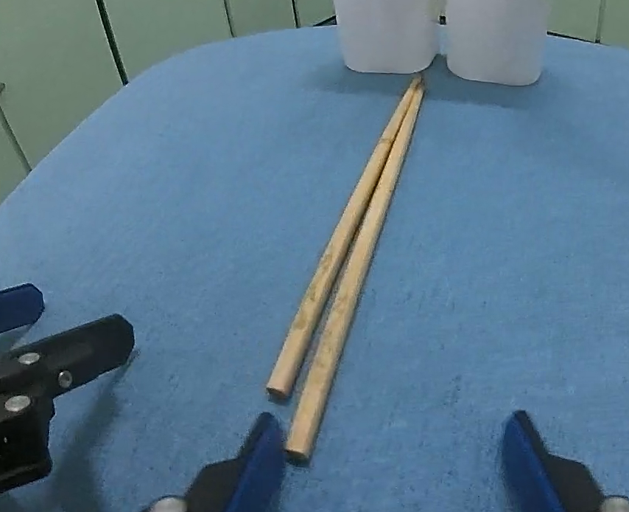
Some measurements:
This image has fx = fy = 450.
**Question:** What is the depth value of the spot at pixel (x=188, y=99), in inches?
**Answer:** approximately 12.8 in

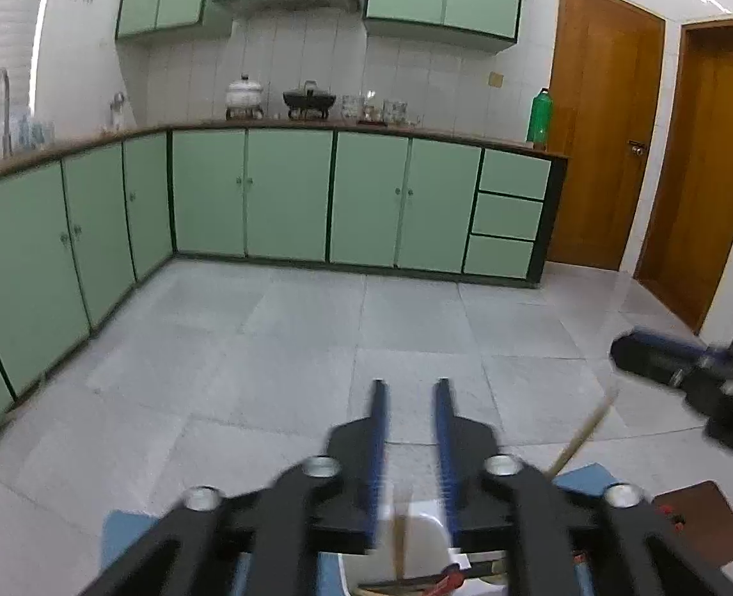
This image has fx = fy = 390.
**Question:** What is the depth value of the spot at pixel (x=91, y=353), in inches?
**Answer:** approximately 49.1 in

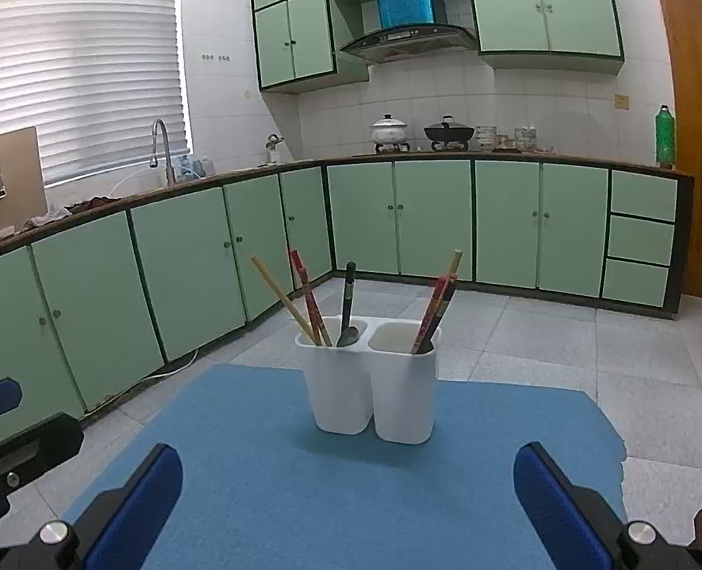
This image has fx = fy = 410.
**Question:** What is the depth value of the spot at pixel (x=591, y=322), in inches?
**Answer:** approximately 67.3 in

